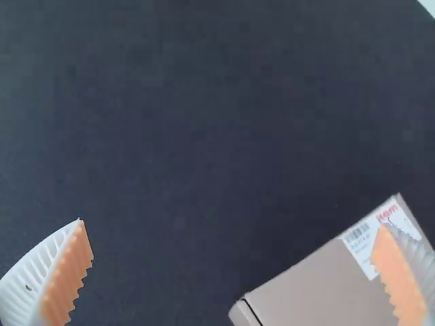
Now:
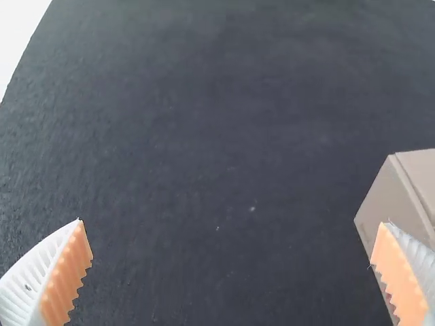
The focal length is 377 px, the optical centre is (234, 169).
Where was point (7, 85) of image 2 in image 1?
out of view
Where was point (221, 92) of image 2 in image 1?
[58, 166]
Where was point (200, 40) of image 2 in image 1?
[31, 89]
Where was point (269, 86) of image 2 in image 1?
[104, 138]
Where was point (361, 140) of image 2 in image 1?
[213, 184]
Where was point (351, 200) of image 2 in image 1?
[209, 269]
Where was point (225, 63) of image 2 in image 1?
[57, 118]
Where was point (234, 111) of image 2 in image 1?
[74, 190]
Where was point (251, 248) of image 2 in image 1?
out of view
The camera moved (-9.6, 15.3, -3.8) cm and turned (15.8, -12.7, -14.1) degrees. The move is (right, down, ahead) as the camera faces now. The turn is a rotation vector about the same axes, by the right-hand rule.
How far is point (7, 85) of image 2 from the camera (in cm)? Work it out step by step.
Match in image 1: out of view, so can't triangulate
Depth by eye ≈ 42.0 cm
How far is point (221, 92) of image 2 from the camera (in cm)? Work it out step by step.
Match in image 1: (58, 166)
Lens distortion: too large to triangulate
Depth by eye ≈ 42.6 cm
